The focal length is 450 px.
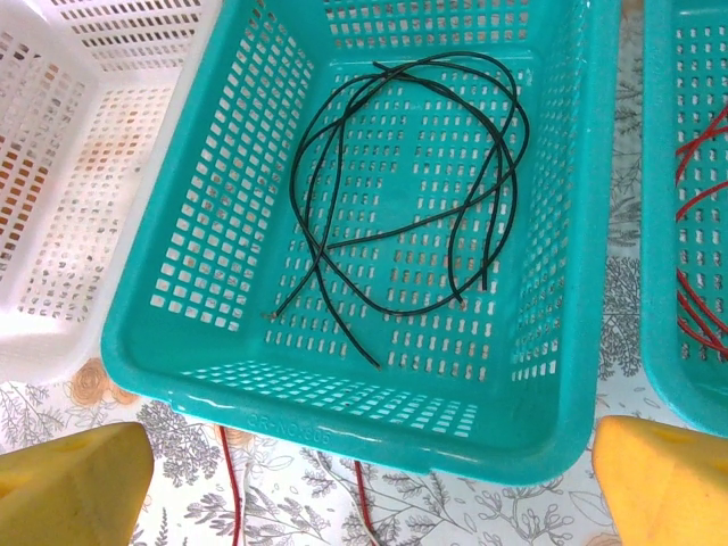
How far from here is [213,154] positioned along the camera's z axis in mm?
311

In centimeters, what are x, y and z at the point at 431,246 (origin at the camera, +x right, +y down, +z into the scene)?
(4.8, -2.0, 33.1)

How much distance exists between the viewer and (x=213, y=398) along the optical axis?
8.92 inches

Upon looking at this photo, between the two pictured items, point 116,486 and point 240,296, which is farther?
point 240,296

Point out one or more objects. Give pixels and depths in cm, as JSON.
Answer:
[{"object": "teal basket", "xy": [341, 415], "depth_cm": 21.1}]

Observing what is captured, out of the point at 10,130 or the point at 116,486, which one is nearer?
the point at 116,486

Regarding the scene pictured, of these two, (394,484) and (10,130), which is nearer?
(394,484)

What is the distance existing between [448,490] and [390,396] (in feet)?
0.246

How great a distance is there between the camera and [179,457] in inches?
13.16

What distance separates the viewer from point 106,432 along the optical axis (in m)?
0.083

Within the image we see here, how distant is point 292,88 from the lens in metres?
0.378

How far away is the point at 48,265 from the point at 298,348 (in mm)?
284

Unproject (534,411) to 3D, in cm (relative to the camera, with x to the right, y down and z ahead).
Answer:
(8.1, 6.7, 21.4)

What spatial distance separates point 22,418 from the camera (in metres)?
0.384

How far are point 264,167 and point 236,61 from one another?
3.11 inches

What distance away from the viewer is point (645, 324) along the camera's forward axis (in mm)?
186

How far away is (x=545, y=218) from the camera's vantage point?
268mm

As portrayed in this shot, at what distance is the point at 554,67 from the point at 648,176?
0.141 m
